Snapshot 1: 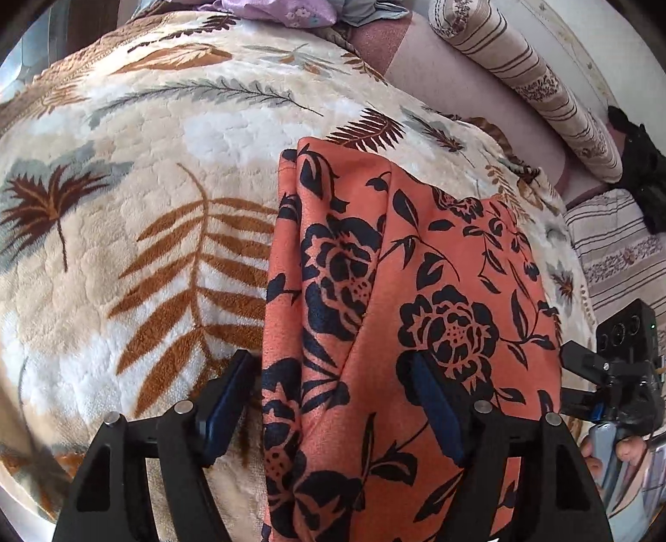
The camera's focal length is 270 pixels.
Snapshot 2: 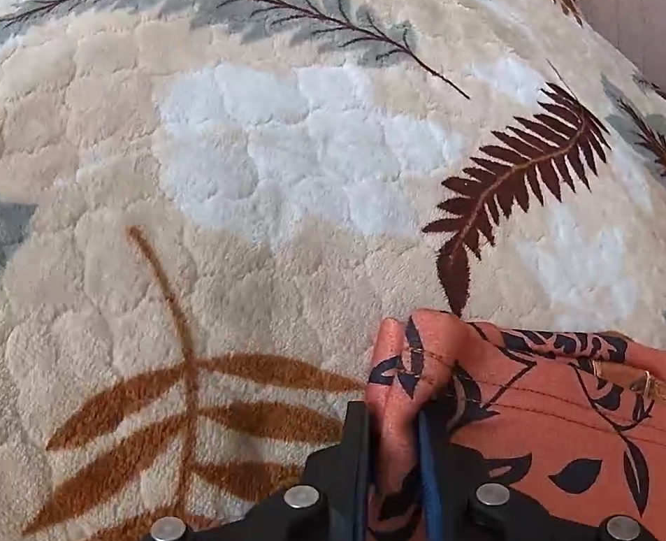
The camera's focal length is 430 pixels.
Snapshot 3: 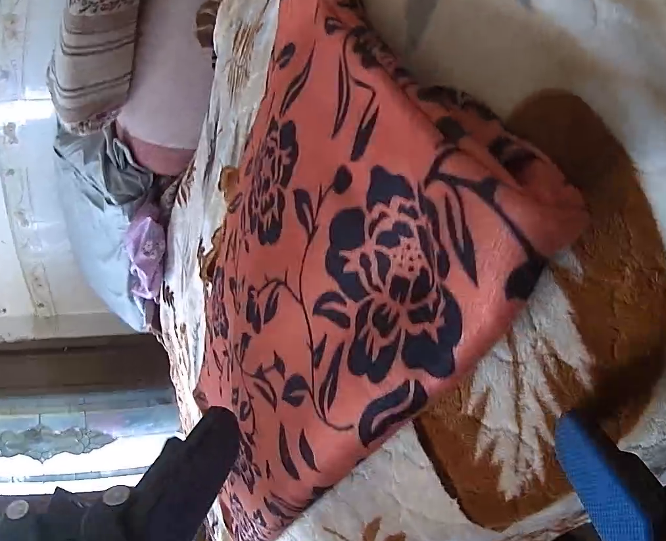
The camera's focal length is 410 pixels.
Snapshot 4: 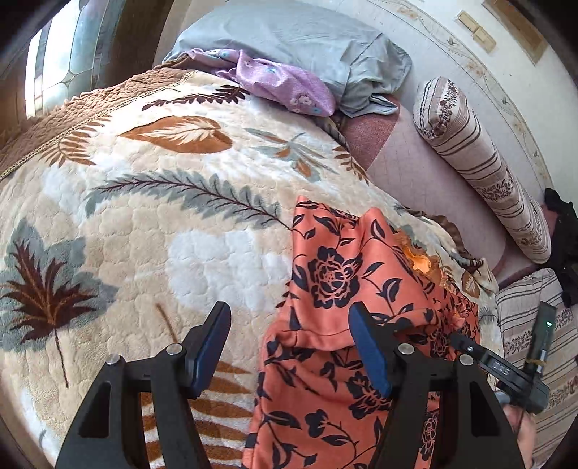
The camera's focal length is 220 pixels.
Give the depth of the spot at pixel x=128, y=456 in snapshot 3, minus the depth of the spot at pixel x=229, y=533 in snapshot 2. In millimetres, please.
1068 mm

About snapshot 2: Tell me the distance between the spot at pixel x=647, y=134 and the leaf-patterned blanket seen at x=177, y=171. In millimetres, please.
371 mm

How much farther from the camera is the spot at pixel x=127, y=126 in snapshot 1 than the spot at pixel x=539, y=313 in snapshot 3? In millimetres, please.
36 mm

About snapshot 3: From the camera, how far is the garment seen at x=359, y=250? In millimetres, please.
147 mm

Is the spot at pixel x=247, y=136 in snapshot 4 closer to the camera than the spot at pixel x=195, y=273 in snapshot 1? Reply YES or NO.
NO

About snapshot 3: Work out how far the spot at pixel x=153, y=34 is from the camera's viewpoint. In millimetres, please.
576 mm

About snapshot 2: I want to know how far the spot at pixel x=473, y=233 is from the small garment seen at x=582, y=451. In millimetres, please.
96 mm

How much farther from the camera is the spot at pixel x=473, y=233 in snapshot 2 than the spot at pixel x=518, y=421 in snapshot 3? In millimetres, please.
48 mm

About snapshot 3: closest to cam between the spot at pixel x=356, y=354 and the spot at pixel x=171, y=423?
The spot at pixel x=356, y=354

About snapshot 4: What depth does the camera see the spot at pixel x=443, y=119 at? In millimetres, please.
320 mm

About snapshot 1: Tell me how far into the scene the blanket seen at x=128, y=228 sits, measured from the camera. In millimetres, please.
115 mm

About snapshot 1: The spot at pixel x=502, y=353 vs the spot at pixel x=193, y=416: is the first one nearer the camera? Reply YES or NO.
NO

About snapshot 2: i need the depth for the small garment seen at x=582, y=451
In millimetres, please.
120 mm

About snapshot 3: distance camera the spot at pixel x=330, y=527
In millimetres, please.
239 mm

